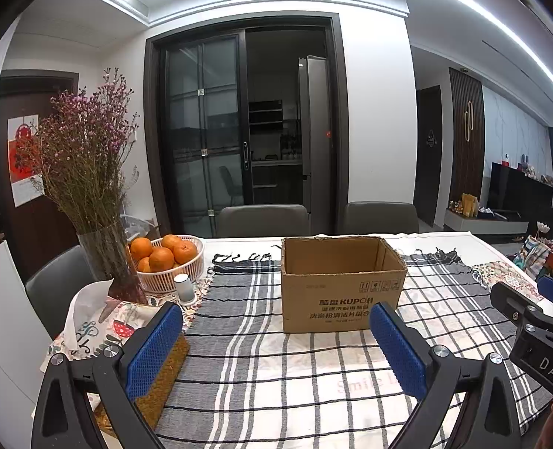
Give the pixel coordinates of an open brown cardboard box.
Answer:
[341, 283]

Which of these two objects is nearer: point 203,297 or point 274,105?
point 203,297

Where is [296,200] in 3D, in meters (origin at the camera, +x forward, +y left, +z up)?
(3.623, -0.322, 0.380)

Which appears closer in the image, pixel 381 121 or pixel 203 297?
pixel 203 297

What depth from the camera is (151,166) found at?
5.224ft

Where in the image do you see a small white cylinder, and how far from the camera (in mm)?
[183,289], 495 mm

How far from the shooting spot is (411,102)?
134.3 centimetres

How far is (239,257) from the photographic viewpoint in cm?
73.3

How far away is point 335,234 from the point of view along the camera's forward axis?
1.847 m

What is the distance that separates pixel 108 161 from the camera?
35.1 centimetres

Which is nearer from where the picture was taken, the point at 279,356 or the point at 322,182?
the point at 279,356

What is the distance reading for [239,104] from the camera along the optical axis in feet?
4.949

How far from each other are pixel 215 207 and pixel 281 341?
1.559 m

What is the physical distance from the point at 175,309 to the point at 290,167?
3.502 metres

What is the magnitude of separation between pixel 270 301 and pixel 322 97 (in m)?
1.666

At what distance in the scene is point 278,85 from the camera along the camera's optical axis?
3185 mm

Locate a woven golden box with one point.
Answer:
(160, 379)

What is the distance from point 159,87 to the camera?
4.769ft

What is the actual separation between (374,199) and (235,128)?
1.185 m

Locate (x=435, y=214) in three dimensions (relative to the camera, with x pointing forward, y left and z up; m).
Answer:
(2.684, -2.287, 0.181)
